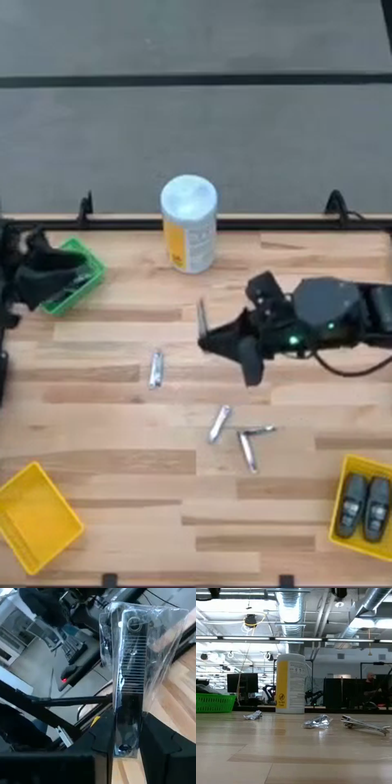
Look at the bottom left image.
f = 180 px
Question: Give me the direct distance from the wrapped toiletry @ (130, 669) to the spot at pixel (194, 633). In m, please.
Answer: 0.600 m

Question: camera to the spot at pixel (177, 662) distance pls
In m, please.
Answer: 0.563 m

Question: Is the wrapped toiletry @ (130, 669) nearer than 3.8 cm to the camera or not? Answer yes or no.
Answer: No

